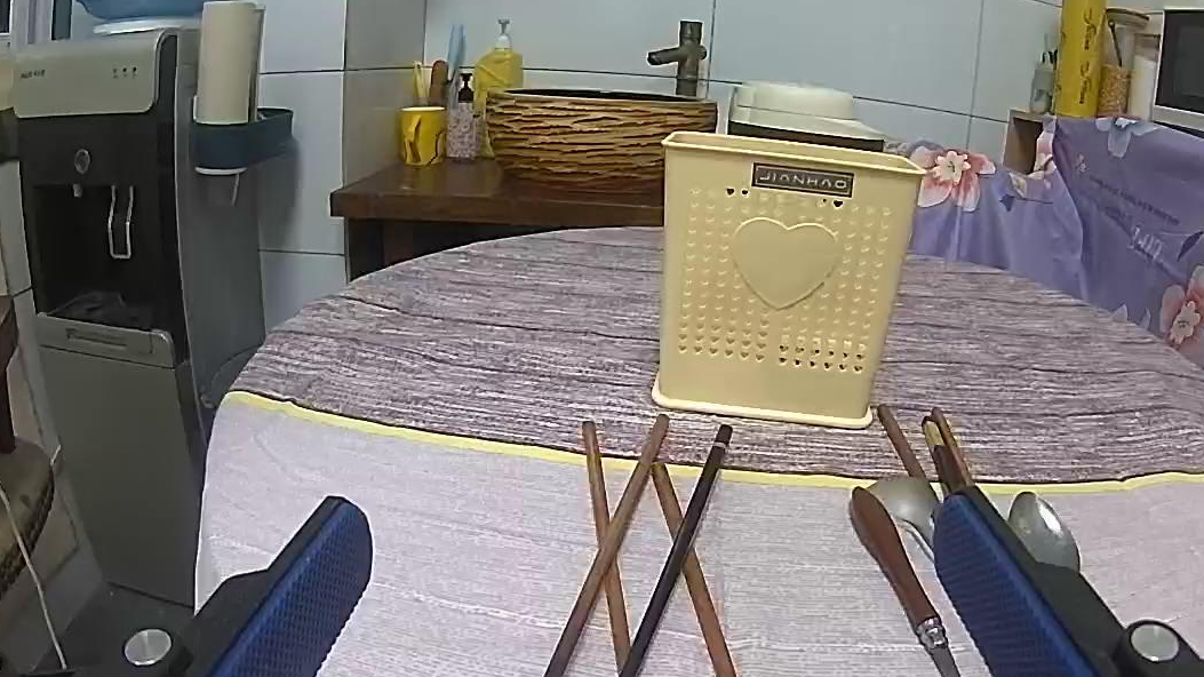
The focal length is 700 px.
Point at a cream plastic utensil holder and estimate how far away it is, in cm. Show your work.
Position in the image: (780, 239)
Endpoints: (664, 267), (895, 294)
Size in pixels = √((895 - 664)² + (294 - 267)²) = 233 px
Physical size ≈ 13.0 cm
Distance = focal length × physical size / size in pixels = 700 × 13.0 / 233 = 39.1 cm
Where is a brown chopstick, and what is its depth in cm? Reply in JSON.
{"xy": [660, 477], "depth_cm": 33.6}
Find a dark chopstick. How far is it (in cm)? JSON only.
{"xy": [723, 436], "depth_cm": 35.8}
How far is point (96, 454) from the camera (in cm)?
85.4
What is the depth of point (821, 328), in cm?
38.5
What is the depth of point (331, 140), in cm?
100.8
